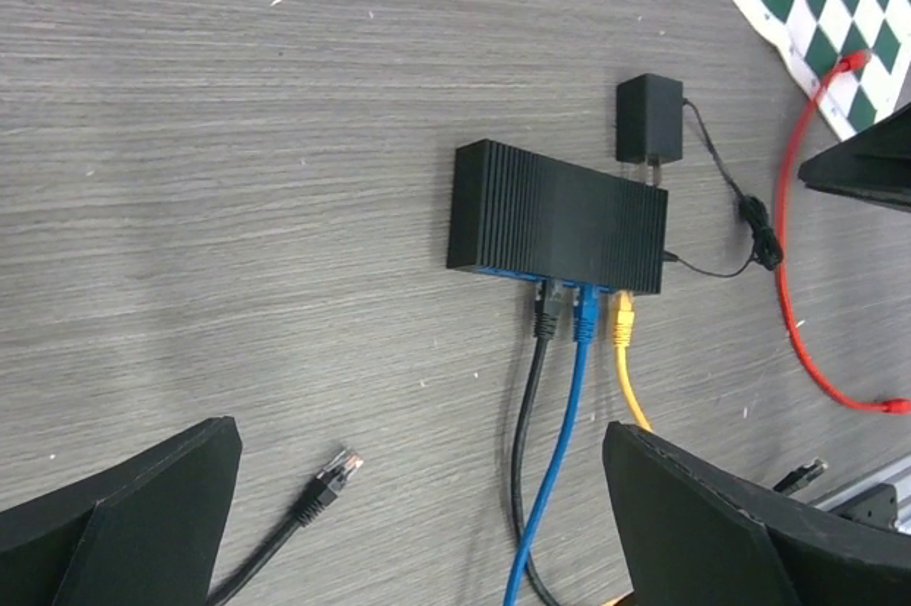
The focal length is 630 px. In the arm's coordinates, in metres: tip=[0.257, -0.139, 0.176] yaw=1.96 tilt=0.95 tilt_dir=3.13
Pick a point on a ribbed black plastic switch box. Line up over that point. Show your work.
Ribbed black plastic switch box: pixel (552, 220)
Where the gripper would land: (246, 384)
Offset right in the picture ≈ 0.160 m
Offset up in the picture ≈ 0.086 m
Picture right, in the arm's axes = (cos(yaw), sin(yaw)) = (cos(1.96), sin(1.96)) = (-0.379, 0.925)
Picture up, in the arm's axes = (-sin(yaw), cos(yaw)) = (-0.925, -0.379)
Move = offset right × picture right + offset up × picture up = 0.160 × (-0.379, 0.925) + 0.086 × (-0.925, -0.379) = (-0.140, 0.115) m
New position = tip + move = (0.257, -0.139) + (-0.140, 0.115) = (0.117, -0.024) m
Distance to move = √((-0.140)² + 0.115²) = 0.181 m
Already lined up (within 0.02 m)? 0.181 ≥ 0.02, so no
